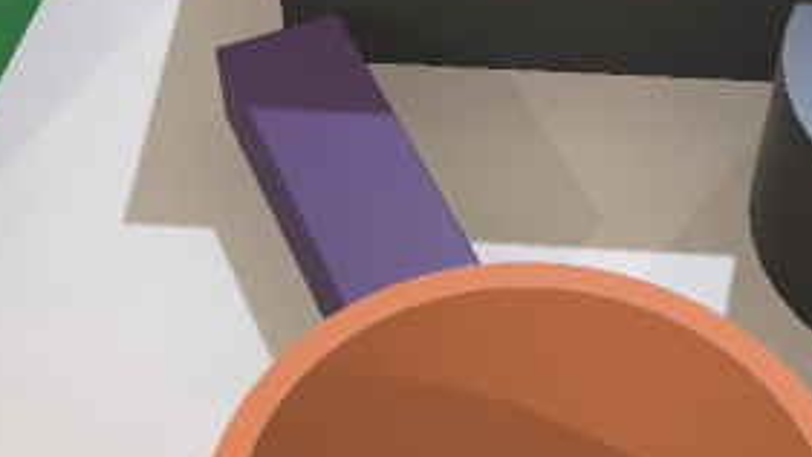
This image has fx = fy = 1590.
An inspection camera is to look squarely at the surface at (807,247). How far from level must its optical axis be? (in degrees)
0 degrees

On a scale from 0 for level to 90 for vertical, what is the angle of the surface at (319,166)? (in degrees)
0 degrees

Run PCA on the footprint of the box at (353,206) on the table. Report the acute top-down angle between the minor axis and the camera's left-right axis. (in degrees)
21 degrees

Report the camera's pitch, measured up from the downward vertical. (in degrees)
41 degrees

